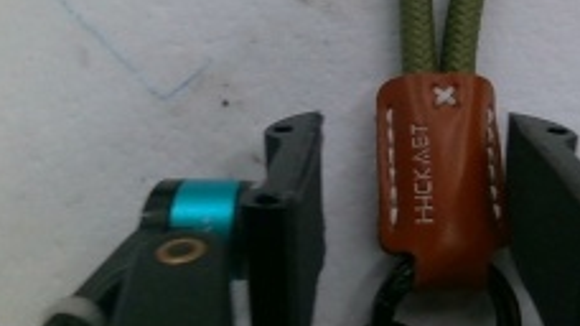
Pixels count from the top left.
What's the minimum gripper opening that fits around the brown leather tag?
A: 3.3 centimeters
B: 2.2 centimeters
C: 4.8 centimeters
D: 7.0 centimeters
B
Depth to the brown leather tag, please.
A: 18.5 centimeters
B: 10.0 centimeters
B
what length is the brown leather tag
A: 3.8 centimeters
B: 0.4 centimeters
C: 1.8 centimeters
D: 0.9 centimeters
A
